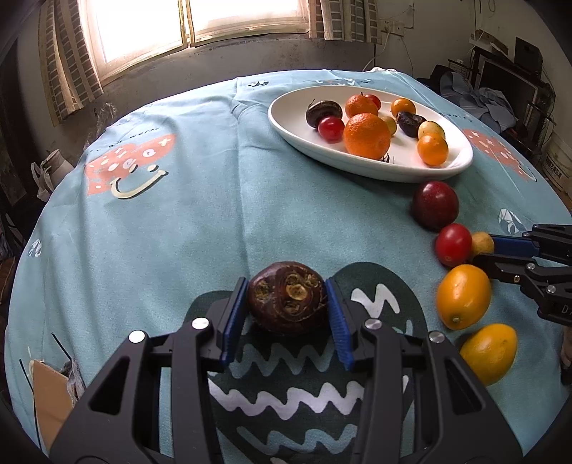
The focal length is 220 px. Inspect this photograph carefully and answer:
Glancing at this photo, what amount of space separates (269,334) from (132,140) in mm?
369

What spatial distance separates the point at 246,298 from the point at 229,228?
0.066 metres

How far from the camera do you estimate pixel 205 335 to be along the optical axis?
0.234 feet

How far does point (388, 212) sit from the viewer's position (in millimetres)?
162

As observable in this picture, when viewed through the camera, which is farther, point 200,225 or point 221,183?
point 221,183

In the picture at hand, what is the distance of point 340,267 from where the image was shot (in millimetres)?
135

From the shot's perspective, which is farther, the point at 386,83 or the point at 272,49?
the point at 272,49

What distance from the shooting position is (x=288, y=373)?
9.6 centimetres

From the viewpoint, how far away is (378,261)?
13.6 cm

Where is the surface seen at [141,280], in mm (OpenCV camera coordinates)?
(-102, 39, 128)

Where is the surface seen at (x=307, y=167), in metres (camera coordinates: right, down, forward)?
(0.020, -0.056, 0.201)

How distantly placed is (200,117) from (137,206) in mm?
190

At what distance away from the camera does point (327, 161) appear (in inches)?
7.06

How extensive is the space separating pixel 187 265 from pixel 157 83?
1.067 m

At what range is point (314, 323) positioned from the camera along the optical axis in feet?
0.336

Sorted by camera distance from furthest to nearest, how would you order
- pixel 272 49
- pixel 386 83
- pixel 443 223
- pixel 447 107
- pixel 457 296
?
pixel 272 49
pixel 386 83
pixel 447 107
pixel 443 223
pixel 457 296

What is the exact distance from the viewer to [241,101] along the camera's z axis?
1.018 feet
